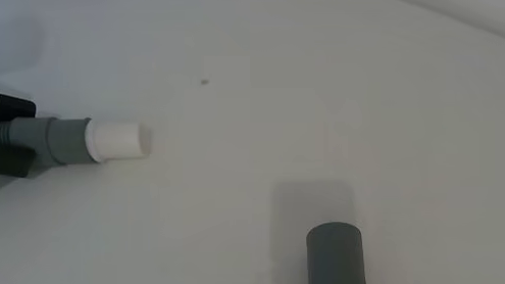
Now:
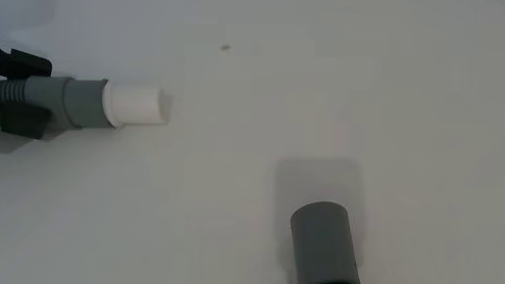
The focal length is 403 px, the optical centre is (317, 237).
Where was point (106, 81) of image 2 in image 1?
[89, 119]
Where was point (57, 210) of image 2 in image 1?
[43, 246]
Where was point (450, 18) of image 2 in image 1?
[417, 45]
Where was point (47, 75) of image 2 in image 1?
[31, 116]
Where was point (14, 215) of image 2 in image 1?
[0, 252]
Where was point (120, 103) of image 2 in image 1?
[103, 140]
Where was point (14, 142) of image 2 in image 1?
[0, 181]
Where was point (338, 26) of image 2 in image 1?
[311, 56]
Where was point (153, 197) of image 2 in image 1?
[137, 229]
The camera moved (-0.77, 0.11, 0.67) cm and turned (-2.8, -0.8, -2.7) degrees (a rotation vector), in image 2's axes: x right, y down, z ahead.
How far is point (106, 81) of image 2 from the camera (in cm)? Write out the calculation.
In image 1: (89, 119)
Lens distortion: small
With the camera's turn undone = (89, 119) rotated by (2.8, 0.8, 2.7) degrees = (99, 88)
Parallax in x = 99 - 106 = -7 px, too small to triangulate
Depth by eye ≈ 21.3 cm
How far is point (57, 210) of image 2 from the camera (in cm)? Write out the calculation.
In image 1: (43, 246)
Lens distortion: small
With the camera's turn undone = (43, 246) rotated by (2.8, 0.8, 2.7) degrees = (51, 214)
Parallax in x = 51 - 57 = -6 px, too small to triangulate
Depth by eye ≈ 20.2 cm
